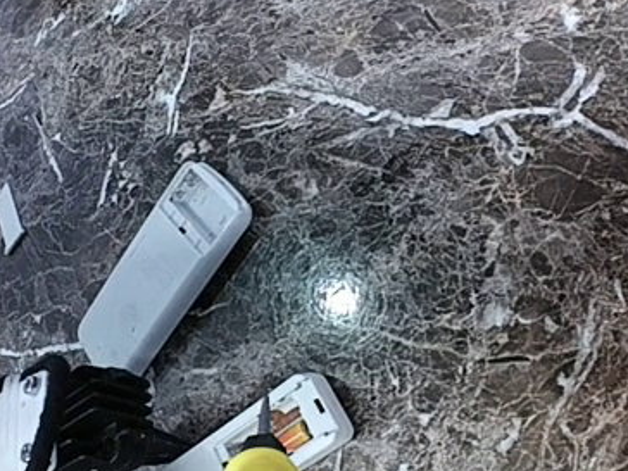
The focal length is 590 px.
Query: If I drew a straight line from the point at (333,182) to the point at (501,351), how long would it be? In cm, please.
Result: 11.3 centimeters
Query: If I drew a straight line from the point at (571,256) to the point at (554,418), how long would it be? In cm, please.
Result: 6.4 centimeters
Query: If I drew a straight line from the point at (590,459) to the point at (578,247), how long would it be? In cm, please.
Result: 8.3 centimeters
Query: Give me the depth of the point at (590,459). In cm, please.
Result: 20.1 centimeters
